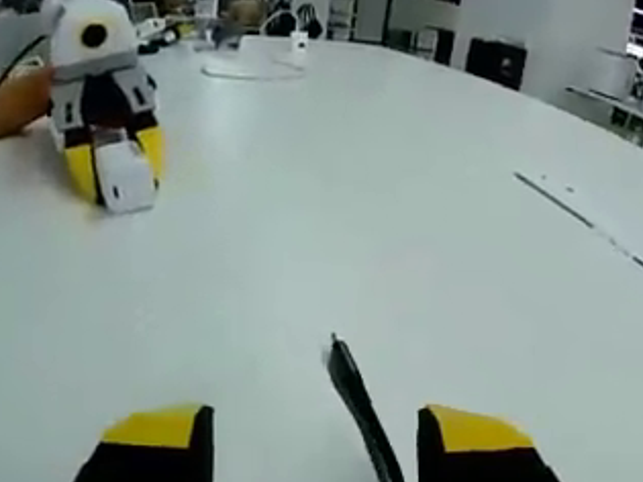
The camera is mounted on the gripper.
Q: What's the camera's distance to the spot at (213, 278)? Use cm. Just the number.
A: 22.3
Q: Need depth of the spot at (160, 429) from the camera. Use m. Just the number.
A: 0.091
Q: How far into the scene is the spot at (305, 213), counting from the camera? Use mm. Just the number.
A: 303
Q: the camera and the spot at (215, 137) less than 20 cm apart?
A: no
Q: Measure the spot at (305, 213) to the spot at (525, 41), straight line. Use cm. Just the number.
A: 299.2
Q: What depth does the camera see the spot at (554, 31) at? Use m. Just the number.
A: 2.346
